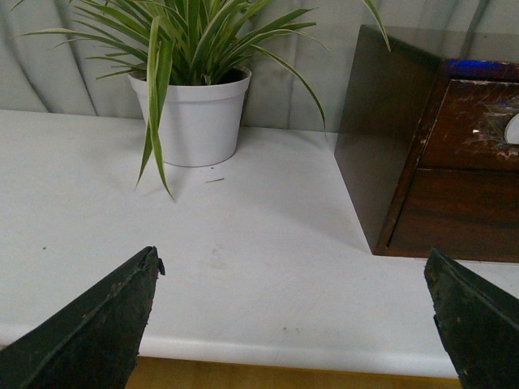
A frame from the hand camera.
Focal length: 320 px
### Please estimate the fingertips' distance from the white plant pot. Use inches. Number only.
15.3

